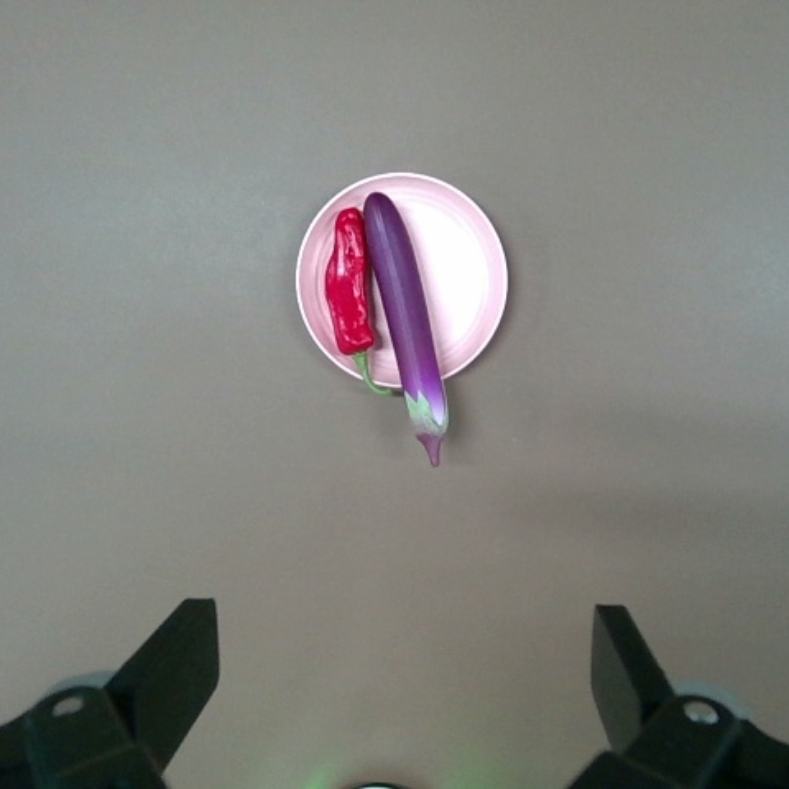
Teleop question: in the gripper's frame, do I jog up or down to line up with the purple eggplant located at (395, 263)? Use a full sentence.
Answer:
In gripper coordinates, pointing straight at the purple eggplant located at (395, 263) requires the gripper to move up.
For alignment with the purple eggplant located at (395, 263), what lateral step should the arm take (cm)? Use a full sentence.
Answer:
The horizontal offset in the image from the tool tip to the purple eggplant located at (395, 263) is 3.5 cm to the left.
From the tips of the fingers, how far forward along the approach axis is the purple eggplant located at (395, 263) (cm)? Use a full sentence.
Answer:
Depth-wise, along the approach, the purple eggplant located at (395, 263) lies in front of the fingers by 41.8 cm.
